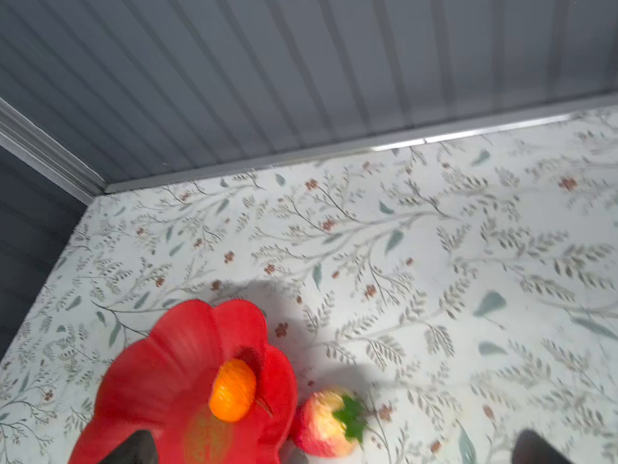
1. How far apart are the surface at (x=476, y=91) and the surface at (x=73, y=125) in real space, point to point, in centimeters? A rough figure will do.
Straight line: 66 cm.
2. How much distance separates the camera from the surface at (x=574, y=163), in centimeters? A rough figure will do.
Its depth is about 35 cm.
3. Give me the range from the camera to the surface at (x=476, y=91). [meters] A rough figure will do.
Roughly 0.43 m from the viewpoint.
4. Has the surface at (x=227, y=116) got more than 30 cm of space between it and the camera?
Yes.
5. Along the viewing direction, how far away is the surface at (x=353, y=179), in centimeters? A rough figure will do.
47 cm or so.
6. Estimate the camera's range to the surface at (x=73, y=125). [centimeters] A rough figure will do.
67 cm, roughly.
